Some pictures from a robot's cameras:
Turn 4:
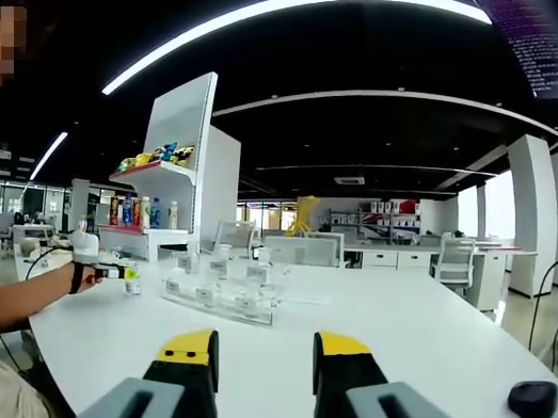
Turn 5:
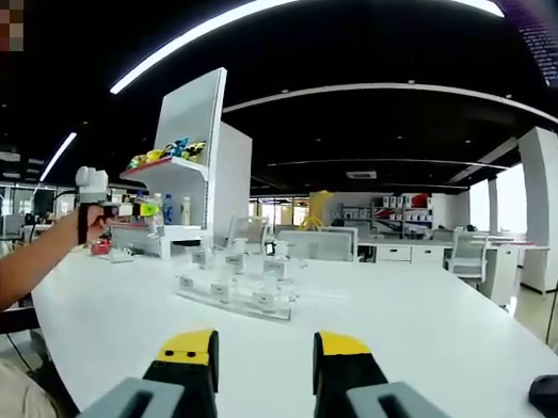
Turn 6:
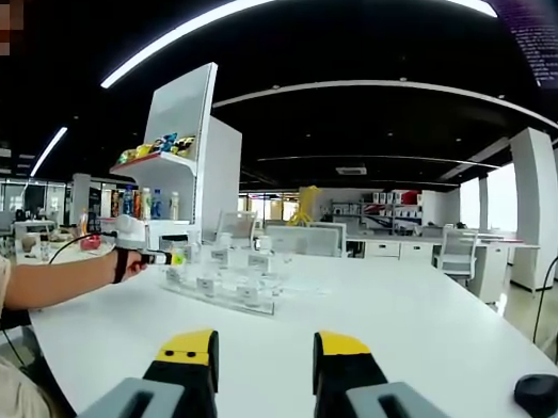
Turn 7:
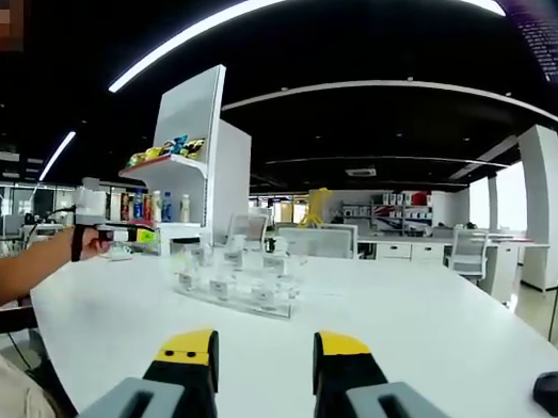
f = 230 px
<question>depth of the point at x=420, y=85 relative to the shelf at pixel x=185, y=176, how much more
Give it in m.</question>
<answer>around 0.80 meters</answer>
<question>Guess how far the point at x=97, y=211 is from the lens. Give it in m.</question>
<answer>around 0.33 meters</answer>
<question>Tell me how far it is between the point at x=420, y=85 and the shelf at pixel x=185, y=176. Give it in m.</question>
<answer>around 2.92 meters</answer>
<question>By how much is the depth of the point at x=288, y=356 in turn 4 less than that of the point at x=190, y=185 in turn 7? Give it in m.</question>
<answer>1.06 meters</answer>
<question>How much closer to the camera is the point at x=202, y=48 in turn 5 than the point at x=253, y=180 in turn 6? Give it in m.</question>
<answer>3.49 meters</answer>
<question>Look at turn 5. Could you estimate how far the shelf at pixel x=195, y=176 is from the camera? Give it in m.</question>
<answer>around 1.33 meters</answer>
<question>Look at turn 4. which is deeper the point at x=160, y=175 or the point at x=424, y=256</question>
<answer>the point at x=424, y=256</answer>
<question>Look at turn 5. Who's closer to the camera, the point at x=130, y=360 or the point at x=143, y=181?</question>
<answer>the point at x=130, y=360</answer>
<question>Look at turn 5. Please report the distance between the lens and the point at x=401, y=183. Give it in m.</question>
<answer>around 4.92 meters</answer>
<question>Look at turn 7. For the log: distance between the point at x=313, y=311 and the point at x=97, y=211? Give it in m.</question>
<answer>around 0.50 meters</answer>
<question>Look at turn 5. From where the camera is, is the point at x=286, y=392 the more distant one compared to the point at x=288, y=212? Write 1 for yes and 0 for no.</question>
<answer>0</answer>
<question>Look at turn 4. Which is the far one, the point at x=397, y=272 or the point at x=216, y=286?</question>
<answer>the point at x=397, y=272</answer>
